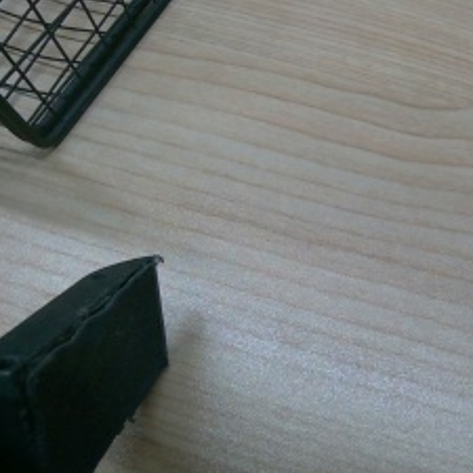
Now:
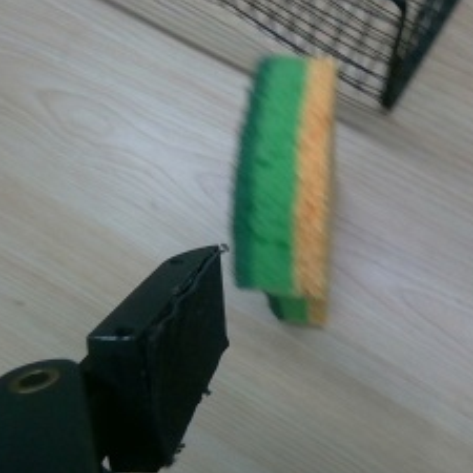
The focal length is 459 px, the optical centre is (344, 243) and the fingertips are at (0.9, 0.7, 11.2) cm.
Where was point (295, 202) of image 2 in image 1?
out of view
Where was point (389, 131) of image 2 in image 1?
[49, 185]
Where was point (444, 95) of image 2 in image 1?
[167, 102]
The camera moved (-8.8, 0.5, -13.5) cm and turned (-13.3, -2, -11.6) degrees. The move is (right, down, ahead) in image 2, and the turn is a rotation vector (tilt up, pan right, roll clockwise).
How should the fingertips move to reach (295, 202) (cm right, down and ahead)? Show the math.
Match in image 1: out of view, so can't triangulate
Depth by eye ≈ 13.0 cm
Right of the camera = (x - centre x) * depth / focal length = (295 - 344) * 13.0 / 459 = -1.4 cm
Down from the camera = (y - centre y) * depth / focal length = (202 - 243) * 13.0 / 459 = -1.2 cm
Offset = (right, down, depth) - fingertips = (-1.4, -1.2, 13.0) - (0.9, 0.7, 11.2) = (-2.3, -1.9, 1.8) cm
Between the fingers? no
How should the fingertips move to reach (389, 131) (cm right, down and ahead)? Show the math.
Match in image 1: (49, 185)
Lens distortion: small
Without the rotation = (49, 185) rotated by (13.3, 2, 11.6) degrees = (80, 13)
Parallax in x = 80 - 389 = -309 px
Pixels from centre = 80 - 344 = -264 px
Depth = (focal length * move right - pixels from centre * move ahead) / parallax = (459 * (-8.8) - (-264) * (-13.5)) / (-309) = (-4039.2 - 3564) / (-309) = -7603.2 / (-309) = 24.6 cm
Right of the camera = (x - centre x) * depth / focal length = (389 - 344) * 24.6 / 459 = 2.4 cm
Down from the camera = (y - centre y) * depth / focal length = (131 - 243) * 24.6 / 459 = -6.0 cm
Offset = (right, down, depth) - fingertips = (2.4, -6.0, 24.6) - (0.9, 0.7, 11.2) = (1.5, -6.7, 13.4) cm
Between the fingers? no
